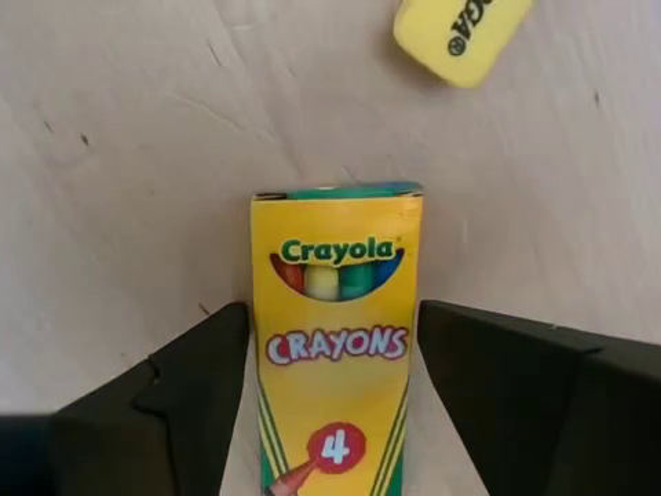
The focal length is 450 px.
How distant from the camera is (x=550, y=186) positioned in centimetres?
11.3

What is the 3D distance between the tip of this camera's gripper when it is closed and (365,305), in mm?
15

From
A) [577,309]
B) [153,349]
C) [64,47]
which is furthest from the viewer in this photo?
[577,309]

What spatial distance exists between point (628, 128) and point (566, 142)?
0.054 feet

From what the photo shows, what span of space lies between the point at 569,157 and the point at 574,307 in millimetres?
41

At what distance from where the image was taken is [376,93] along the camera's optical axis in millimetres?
98

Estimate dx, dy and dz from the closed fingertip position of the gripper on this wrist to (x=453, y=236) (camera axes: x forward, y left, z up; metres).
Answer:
(0.002, -0.027, 0.021)

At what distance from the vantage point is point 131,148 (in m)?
0.090

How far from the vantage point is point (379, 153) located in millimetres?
102

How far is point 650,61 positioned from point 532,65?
1.18 inches

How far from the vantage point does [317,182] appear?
10.0 cm

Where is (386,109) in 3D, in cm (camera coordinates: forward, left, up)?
(9.9, -1.2, 3.0)

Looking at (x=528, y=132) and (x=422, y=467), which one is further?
(x=422, y=467)

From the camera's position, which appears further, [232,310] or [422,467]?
[422,467]

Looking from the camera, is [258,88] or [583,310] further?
[583,310]

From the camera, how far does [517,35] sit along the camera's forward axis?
10.1cm

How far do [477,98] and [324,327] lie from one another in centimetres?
6.1

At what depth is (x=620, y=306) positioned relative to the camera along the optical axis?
0.128 metres

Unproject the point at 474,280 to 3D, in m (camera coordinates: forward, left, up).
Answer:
(0.116, -0.036, -0.008)

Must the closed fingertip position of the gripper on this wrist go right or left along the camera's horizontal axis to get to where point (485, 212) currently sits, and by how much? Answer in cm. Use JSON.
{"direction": "right", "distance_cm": 3.5}

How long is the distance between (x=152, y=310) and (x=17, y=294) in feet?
0.095

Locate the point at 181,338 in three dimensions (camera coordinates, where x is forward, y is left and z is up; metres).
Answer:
(0.082, 0.028, -0.017)

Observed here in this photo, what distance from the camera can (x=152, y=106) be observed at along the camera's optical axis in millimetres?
89

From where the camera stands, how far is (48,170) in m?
0.088

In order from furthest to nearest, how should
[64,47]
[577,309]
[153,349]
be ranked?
[577,309] > [153,349] > [64,47]

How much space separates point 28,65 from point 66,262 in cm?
4.0

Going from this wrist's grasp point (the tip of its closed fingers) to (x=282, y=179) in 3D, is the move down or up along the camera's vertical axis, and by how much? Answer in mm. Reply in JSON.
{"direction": "up", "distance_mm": 33}
